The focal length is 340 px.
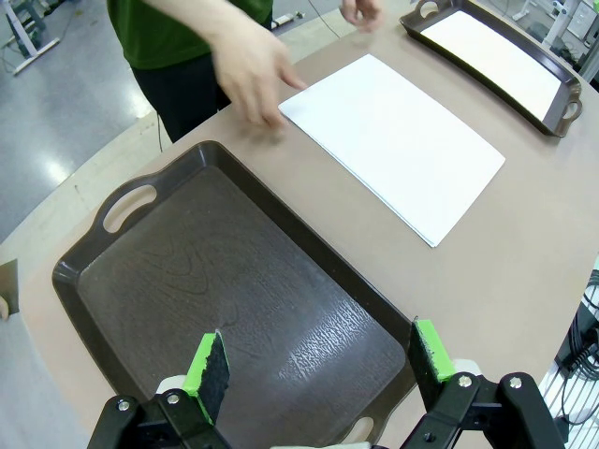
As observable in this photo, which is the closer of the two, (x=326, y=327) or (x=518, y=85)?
(x=326, y=327)

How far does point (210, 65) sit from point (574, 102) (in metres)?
0.783

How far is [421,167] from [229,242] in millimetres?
278

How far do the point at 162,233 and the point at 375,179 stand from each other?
0.282 m

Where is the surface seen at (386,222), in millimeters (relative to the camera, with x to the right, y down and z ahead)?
(108, -8, 413)

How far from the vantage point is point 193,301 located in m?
0.362

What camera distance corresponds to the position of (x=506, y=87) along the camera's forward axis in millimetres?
527

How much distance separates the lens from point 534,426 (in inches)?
2.52

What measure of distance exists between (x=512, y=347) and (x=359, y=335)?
0.677ft

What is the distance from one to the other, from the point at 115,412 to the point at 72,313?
0.350 m

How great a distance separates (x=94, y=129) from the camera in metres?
1.556

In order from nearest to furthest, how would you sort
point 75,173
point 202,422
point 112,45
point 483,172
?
point 202,422 < point 483,172 < point 75,173 < point 112,45

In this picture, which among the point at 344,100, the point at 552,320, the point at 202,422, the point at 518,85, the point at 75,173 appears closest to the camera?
the point at 202,422

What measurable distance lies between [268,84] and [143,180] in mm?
197

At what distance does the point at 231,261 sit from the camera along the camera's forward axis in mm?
383

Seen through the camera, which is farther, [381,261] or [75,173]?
[75,173]

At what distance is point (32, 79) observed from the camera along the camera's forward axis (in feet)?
5.742

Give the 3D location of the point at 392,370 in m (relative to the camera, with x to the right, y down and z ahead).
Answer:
(0.101, 0.155, 0.338)

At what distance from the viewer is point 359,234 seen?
0.407 metres

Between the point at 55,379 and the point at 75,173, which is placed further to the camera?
the point at 75,173

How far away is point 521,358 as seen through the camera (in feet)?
1.129

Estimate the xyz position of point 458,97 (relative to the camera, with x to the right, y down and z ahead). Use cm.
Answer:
(27.4, -22.7, 51.1)

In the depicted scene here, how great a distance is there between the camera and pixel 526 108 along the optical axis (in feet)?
1.567
